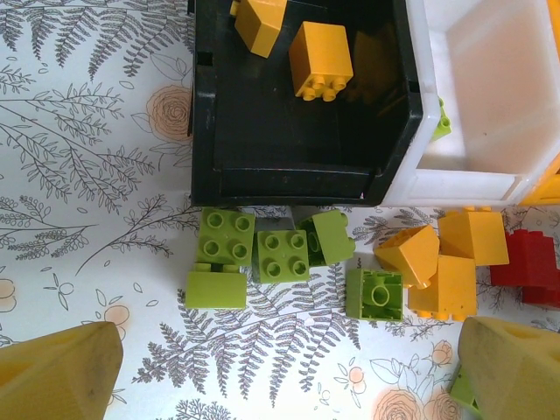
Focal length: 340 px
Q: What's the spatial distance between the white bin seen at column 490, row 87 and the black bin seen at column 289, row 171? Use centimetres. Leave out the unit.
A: 19.5
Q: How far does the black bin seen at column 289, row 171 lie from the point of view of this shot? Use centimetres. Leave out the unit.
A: 19.2
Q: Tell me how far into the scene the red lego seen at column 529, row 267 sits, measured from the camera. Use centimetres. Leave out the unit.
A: 24.8
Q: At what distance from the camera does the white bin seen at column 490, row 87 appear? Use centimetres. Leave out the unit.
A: 26.9
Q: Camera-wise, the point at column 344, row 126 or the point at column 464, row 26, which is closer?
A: point at column 344, row 126
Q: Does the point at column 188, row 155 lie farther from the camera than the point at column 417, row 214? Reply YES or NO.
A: NO
